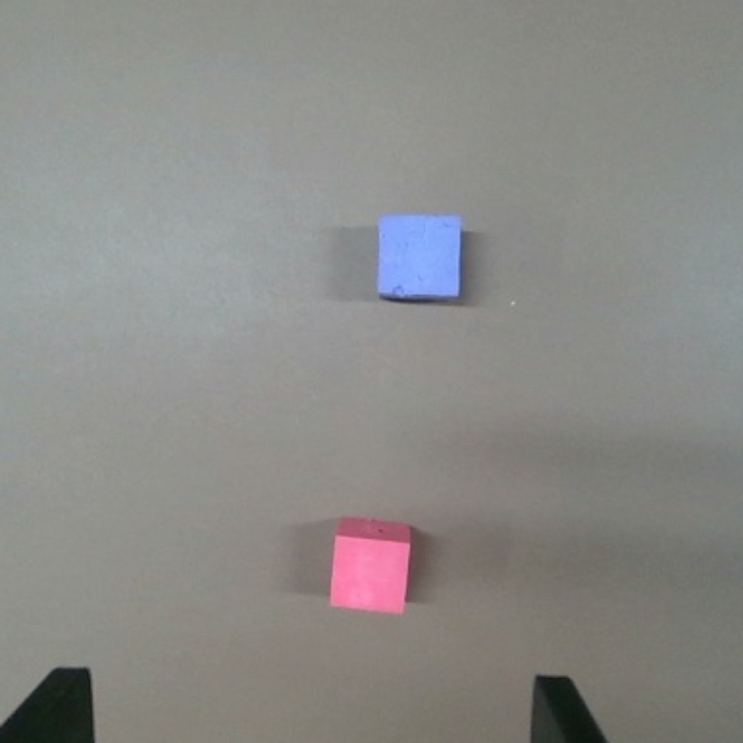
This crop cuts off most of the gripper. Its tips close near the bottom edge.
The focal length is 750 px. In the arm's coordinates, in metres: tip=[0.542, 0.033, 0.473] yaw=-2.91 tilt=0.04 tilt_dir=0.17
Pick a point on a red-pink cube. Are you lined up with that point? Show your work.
Red-pink cube: pixel (374, 547)
Spot straight below the gripper: (371, 460)
Error right in the picture: about 0.003 m
Error up in the picture: about -0.063 m
Picture right, in the arm's axes = (cos(yaw), sin(yaw)) = (cos(-2.91), sin(-2.91)) = (-0.973, -0.230)
Picture up, in the arm's axes = (-sin(yaw), cos(yaw)) = (0.230, -0.973)
Move = error right * picture right + error up * picture up = 0.003 * (-0.973, -0.230) + (-0.063) * (0.230, -0.973) = (-0.017, 0.061) m
Target = tip + move = (0.542, 0.033) + (-0.017, 0.061) = (0.525, 0.094) m
Length of the move = sqrt((-0.017)^2 + 0.061^2) = 0.063 m
Lined up (within 0.02 m)? 0.063 >= 0.02, so no
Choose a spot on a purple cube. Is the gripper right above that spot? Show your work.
Purple cube: pixel (420, 245)
Spot straight below the gripper: (371, 460)
Error right in the picture: about 0.041 m
Error up in the picture: about 0.169 m
Picture right, in the arm's axes = (cos(yaw), sin(yaw)) = (cos(-2.91), sin(-2.91)) = (-0.973, -0.230)
Picture up, in the arm's axes = (-sin(yaw), cos(yaw)) = (0.230, -0.973)
Move = error right * picture right + error up * picture up = 0.041 * (-0.973, -0.230) + 0.169 * (0.230, -0.973) = (-0.001, -0.174) m
Target = tip + move = (0.542, 0.033) + (-0.001, -0.174) = (0.541, -0.141) m
Length of the move = sqrt((-0.001)^2 + (-0.174)^2) = 0.174 m
Lined up (within 0.02 m)? 0.174 >= 0.02, so no
